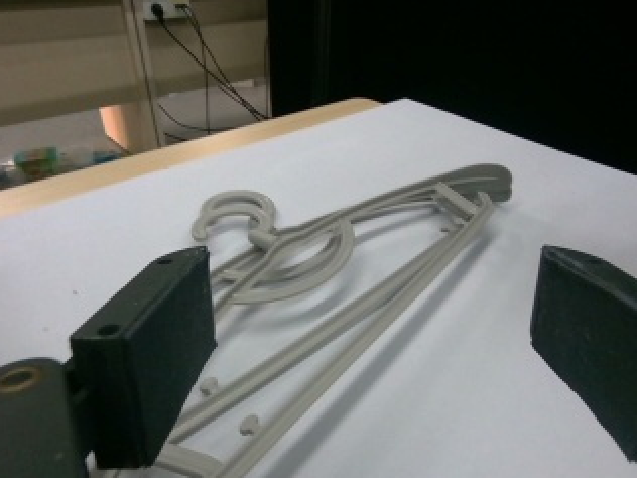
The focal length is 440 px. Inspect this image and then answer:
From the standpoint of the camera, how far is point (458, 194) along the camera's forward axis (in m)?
0.405

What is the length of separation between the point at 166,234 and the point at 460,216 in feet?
0.861

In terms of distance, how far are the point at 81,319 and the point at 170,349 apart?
25.3 centimetres

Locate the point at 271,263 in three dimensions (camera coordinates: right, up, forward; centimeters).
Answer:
(-3.7, -1.9, 35.0)

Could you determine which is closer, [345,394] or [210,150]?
[345,394]

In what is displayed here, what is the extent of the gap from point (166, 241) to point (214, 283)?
0.077 meters

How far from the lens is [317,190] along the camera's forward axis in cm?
45.6

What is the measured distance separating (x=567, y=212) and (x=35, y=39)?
158.8cm

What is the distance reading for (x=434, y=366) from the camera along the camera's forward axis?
273 millimetres

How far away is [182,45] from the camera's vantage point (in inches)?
63.15

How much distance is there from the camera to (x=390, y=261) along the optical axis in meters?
0.362

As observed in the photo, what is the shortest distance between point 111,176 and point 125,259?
7.54 inches

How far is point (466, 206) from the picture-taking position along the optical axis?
0.395 meters

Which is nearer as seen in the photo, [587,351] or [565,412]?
[587,351]

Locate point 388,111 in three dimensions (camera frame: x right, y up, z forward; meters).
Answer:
(0.106, 0.192, 0.655)

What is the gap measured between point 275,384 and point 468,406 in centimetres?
11.4

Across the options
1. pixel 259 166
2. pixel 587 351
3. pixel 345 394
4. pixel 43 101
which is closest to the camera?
pixel 587 351

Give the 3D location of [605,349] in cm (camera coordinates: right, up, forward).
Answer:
(5.1, -2.0, 7.5)

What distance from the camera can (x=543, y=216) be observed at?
42.0 centimetres

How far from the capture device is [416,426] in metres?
0.238

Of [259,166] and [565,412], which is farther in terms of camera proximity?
[259,166]

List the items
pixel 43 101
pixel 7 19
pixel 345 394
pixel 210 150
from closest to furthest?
pixel 345 394
pixel 210 150
pixel 7 19
pixel 43 101

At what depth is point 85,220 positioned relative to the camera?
39.2 centimetres
